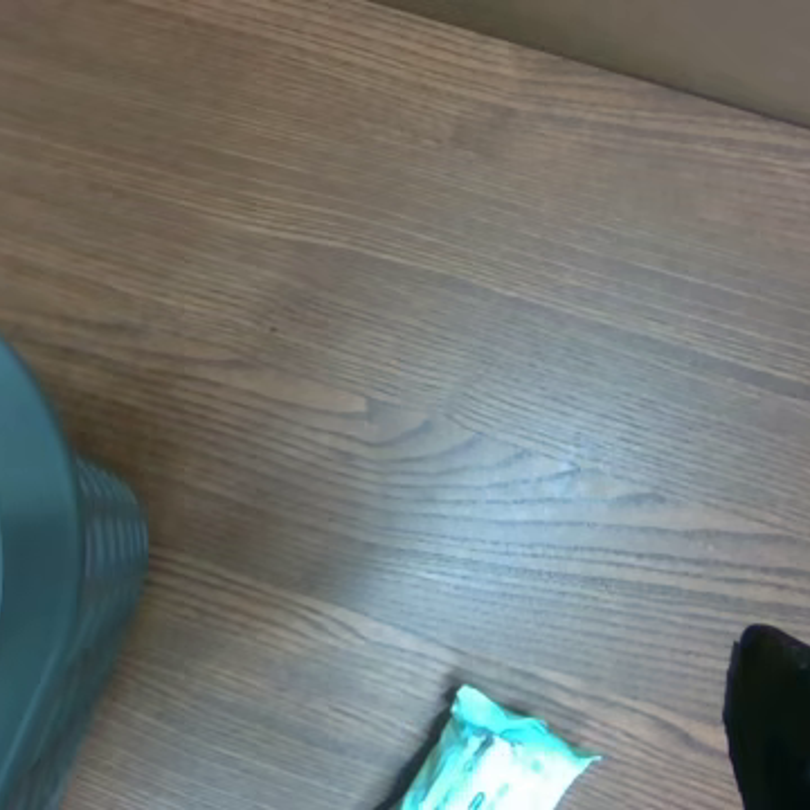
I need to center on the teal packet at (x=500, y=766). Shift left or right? Right.
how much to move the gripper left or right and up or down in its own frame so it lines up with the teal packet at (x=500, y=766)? Right by 9.0 cm / down by 27.0 cm.
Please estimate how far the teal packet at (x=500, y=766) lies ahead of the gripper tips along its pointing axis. 19.2 cm.
